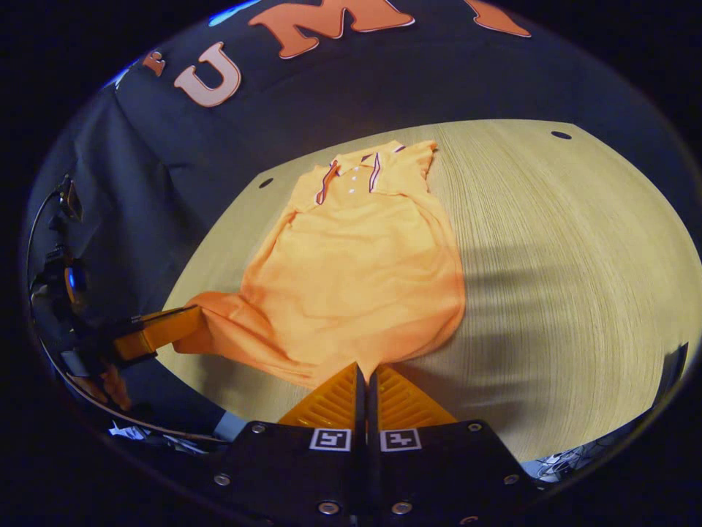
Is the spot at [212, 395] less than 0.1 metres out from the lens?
no
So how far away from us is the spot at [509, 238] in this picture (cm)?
20.6 centimetres
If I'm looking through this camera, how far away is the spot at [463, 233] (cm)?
23.6 centimetres
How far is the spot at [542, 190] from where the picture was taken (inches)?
8.8 inches
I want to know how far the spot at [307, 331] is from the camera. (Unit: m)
0.219 metres
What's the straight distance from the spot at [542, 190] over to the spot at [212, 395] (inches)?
20.7 inches
